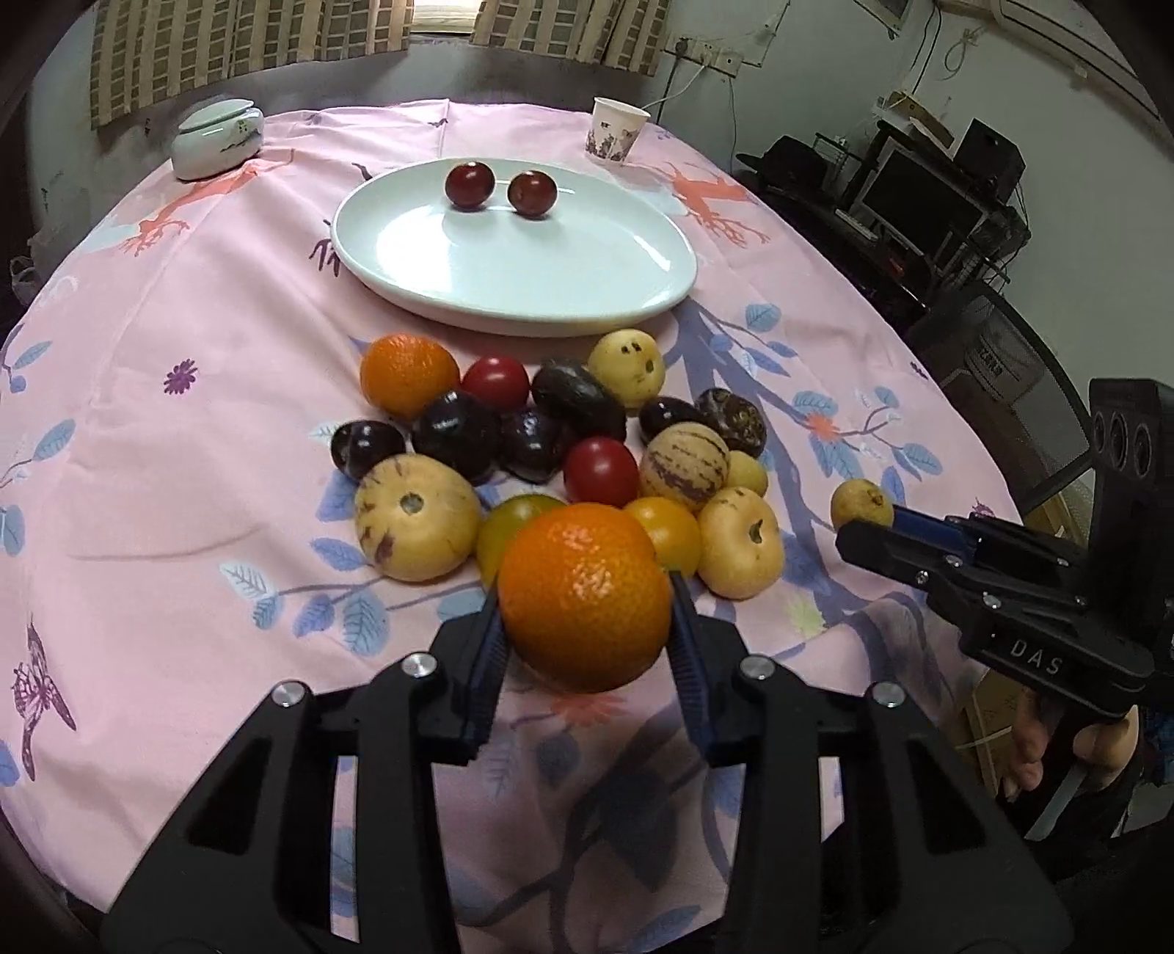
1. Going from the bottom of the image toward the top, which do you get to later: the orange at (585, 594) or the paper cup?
the paper cup
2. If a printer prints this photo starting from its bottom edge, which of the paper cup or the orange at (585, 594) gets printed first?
the orange
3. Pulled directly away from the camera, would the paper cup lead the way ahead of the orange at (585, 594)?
yes
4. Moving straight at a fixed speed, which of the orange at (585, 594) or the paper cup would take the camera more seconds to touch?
the paper cup
